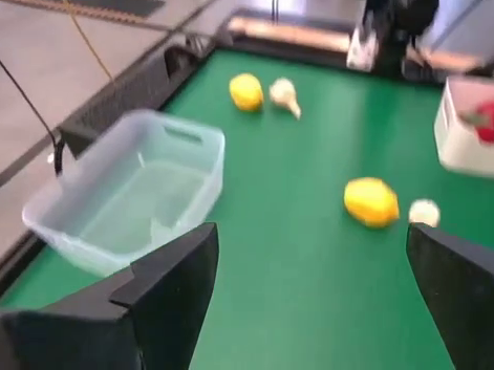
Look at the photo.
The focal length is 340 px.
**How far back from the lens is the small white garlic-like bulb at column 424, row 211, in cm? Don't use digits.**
forty-two centimetres

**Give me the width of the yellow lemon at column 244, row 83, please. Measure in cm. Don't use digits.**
six centimetres

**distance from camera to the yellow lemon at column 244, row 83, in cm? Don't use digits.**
fifty-nine centimetres

